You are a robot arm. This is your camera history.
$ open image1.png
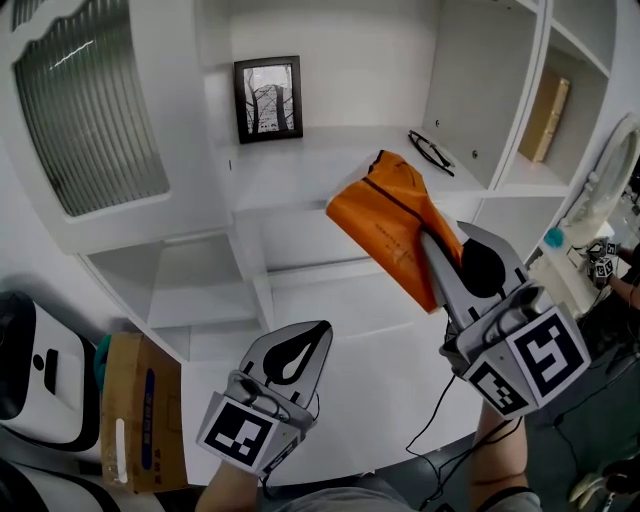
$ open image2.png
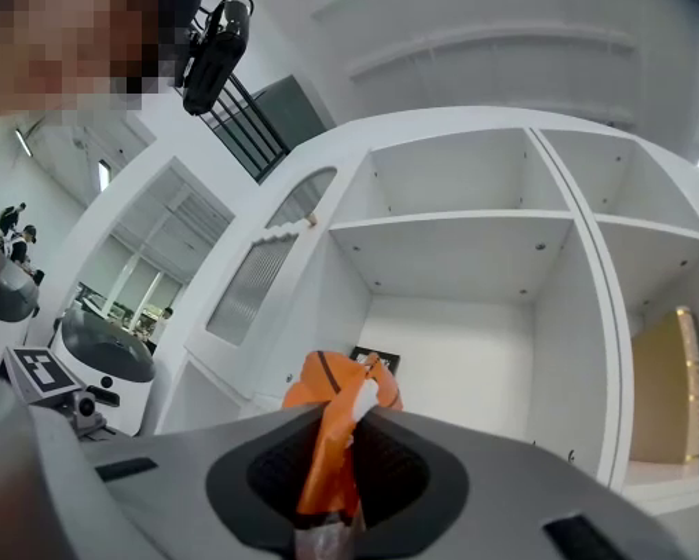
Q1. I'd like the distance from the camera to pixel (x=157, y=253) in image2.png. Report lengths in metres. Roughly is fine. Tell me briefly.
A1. Its depth is about 3.7 metres.

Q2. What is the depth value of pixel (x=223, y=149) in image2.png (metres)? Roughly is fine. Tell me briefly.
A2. Roughly 1.6 metres from the viewpoint.

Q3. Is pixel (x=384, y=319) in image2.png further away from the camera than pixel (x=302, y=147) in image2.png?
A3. no

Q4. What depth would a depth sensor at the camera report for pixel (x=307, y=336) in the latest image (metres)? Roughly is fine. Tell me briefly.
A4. Maybe 0.3 metres.

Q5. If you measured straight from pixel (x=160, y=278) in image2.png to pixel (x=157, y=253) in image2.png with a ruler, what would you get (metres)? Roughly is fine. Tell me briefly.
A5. I'd say 1.4 metres.

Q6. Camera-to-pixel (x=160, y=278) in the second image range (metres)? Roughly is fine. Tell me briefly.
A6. Somewhere near 4.6 metres.

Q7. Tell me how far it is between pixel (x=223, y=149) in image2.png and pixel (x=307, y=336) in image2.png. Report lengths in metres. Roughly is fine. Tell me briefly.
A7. About 2.1 metres apart.

